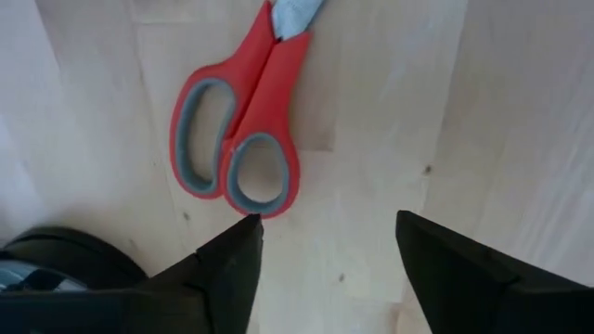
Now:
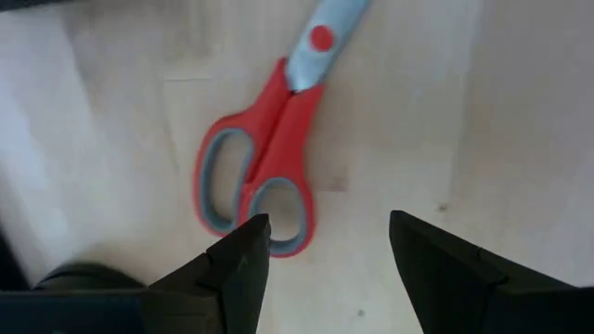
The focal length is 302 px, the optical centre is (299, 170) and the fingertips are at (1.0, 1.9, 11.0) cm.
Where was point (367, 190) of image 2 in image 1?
[352, 149]
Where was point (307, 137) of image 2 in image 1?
[292, 92]
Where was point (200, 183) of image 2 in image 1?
[178, 139]
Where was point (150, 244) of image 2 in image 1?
[126, 208]
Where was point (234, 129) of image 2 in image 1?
[214, 79]
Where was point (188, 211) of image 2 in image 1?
[166, 172]
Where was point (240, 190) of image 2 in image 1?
[220, 147]
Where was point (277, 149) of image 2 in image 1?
[259, 103]
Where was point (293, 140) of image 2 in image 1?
[277, 93]
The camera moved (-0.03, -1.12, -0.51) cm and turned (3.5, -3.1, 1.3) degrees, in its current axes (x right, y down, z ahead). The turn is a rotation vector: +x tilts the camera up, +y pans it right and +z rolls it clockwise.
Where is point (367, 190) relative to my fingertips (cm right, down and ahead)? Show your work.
Same point in image 1: (352, 149)
Lens distortion: small
Without the rotation = (352, 149) rotated by (-3.5, 3.1, -1.3) degrees = (369, 166)
Parallax in y = 166 - 190 = -24 px
Pixels from centre = 166 - 170 = -4 px
Depth = (focal length * move down - pixels from centre * move ahead) / parallax = (302 * (-1.12) - (-4) * (-0.51)) / (-24) = (-338.24 - 2.04) / (-24) = -340.28 / (-24) = 14.2 cm
Right of the camera = (x - centre x) * depth / focal length = (367 - 299) * 14.2 / 302 = 3.2 cm
Down from the camera = (y - centre y) * depth / focal length = (190 - 170) * 14.2 / 302 = 0.9 cm
Offset = (right, down, depth) - fingertips = (3.2, 0.9, 14.2) - (1.0, 1.9, 11.0) = (2.2, -1.0, 3.2) cm
Would closing now pinch that exact spot? no
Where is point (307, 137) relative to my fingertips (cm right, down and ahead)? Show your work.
Same point in image 1: (292, 92)
Lens distortion: small
Without the rotation = (292, 92) rotated by (-3.5, 3.1, -1.3) degrees = (307, 111)
Parallax in y = 111 - 137 = -26 px
Pixels from centre = 111 - 170 = -59 px
Depth = (focal length * move down - pixels from centre * move ahead) / parallax = (302 * (-1.12) - (-59) * (-0.51)) / (-26) = (-338.24 - 30.09) / (-26) = -368.33 / (-26) = 14.2 cm
Right of the camera = (x - centre x) * depth / focal length = (307 - 299) * 14.2 / 302 = 0.4 cm
Down from the camera = (y - centre y) * depth / focal length = (137 - 170) * 14.2 / 302 = -1.6 cm
Offset = (right, down, depth) - fingertips = (0.4, -1.6, 14.2) - (1.0, 1.9, 11.0) = (-0.6, -3.5, 3.2) cm
Would closing now pinch that exact spot? no
